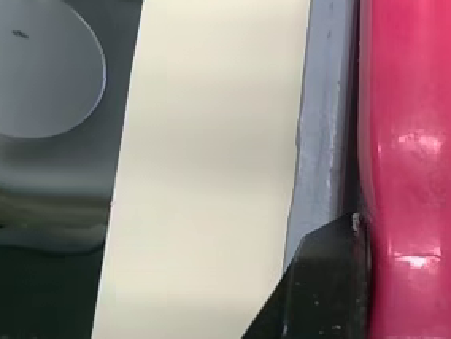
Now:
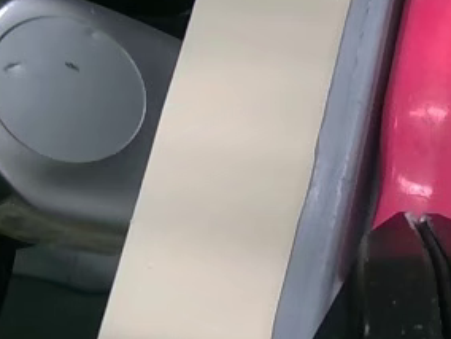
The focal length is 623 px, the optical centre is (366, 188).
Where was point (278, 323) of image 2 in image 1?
hidden
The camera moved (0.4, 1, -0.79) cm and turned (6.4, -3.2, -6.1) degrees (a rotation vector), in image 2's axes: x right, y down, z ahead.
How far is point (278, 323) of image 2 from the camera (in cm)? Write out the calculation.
Match in image 1: hidden, so can't triangulate
Depth by eye ≈ 10.6 cm
